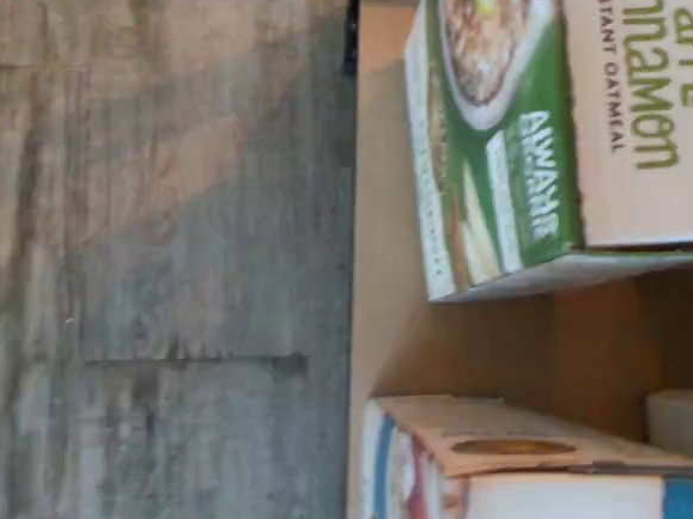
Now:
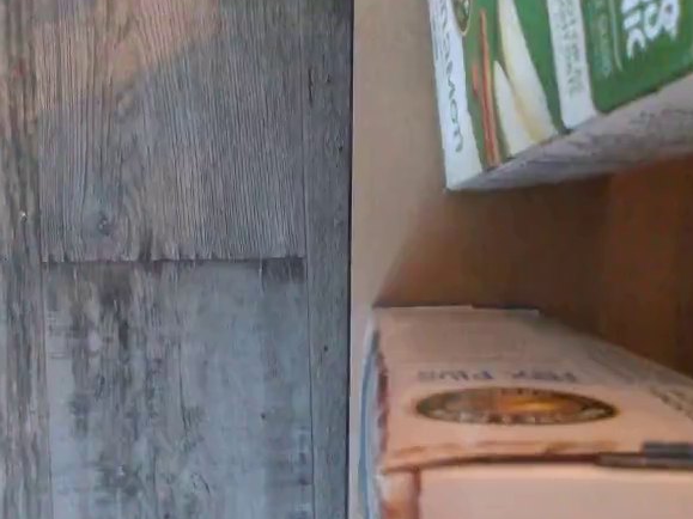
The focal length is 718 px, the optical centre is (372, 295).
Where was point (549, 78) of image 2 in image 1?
[496, 241]
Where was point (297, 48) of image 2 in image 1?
[306, 186]
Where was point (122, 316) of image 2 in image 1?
[150, 408]
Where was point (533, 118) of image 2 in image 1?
[487, 262]
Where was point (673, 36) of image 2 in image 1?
[554, 235]
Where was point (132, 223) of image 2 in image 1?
[162, 327]
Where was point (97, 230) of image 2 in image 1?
[133, 333]
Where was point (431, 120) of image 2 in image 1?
[416, 249]
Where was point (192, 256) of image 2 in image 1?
[212, 355]
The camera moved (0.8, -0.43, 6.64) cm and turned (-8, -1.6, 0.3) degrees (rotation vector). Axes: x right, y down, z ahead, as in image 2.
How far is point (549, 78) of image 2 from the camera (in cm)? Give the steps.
Same point in image 1: (496, 241)
Lens distortion: small
Without the rotation = (496, 241) rotated by (8, 1.6, -0.3) degrees = (519, 137)
Parallax in y = 137 − 78 = 59 px
Pixels from centre = 137 − 295 = -158 px
Depth = (focal length × move down − pixels from centre × move ahead) ÷ parallax = (718 × (-0.43) − (-158) × 6.64) ÷ 59 = (-308.74 − (-1049.12)) ÷ 59 = 740.38 ÷ 59 = 12.5 cm
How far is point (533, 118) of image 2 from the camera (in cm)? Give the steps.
Same point in image 1: (487, 262)
Lens distortion: small
Without the rotation = (487, 262) rotated by (8, 1.6, -0.3) degrees = (509, 159)
Parallax in y = 159 − 118 = 41 px
Pixels from centre = 159 − 295 = -136 px
Depth = (focal length × move down − pixels from centre × move ahead) ÷ parallax = (718 × (-0.43) − (-136) × 6.64) ÷ 41 = (-308.74 − (-903.04)) ÷ 41 = 594.3 ÷ 41 = 14.5 cm
